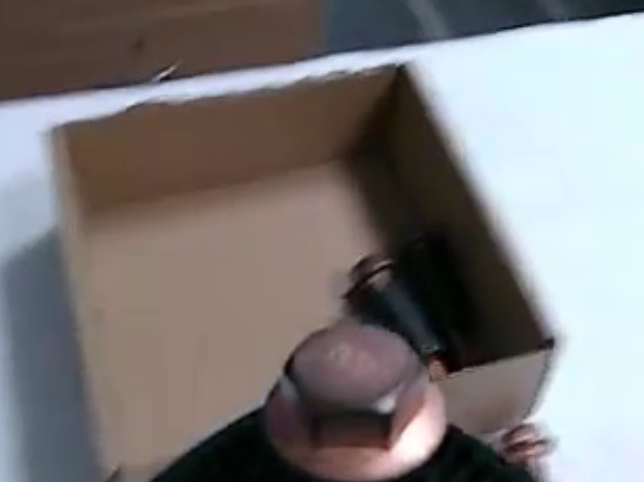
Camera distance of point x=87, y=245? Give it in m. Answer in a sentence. In this image, the depth of point x=87, y=245 is roughly 0.407 m.
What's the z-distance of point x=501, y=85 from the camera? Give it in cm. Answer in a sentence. Point x=501, y=85 has a depth from the camera of 47.9 cm.
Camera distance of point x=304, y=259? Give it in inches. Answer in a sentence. Looking through the camera, point x=304, y=259 is about 15.9 in away.
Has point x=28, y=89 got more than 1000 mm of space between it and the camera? Yes.
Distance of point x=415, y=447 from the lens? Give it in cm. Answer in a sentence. Along the camera's viewing axis, point x=415, y=447 is 11.6 cm out.
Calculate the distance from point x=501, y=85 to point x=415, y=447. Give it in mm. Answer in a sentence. Measured in 3D, the distance from point x=501, y=85 to point x=415, y=447 is 386 mm.
